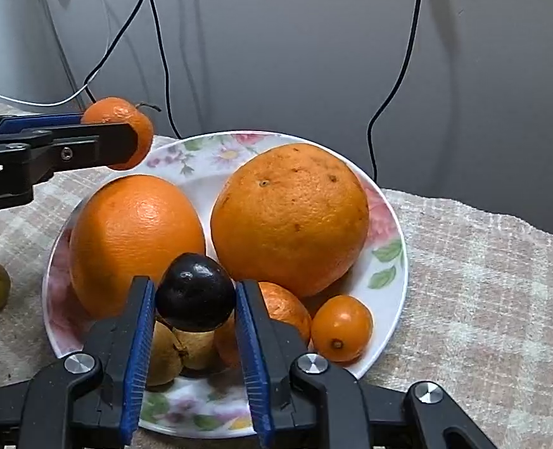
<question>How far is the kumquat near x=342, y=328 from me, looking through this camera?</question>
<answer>It's roughly 13.8 centimeters from the lens.</answer>
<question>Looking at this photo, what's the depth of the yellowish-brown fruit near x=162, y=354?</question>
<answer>It's 13.9 centimeters away.</answer>
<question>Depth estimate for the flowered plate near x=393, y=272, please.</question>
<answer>Around 17.1 centimeters.</answer>
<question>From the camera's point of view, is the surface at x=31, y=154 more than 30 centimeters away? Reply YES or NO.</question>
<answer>NO</answer>
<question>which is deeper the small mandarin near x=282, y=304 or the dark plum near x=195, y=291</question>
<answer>I think the small mandarin.</answer>
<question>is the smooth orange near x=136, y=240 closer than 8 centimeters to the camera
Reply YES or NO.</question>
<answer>NO</answer>
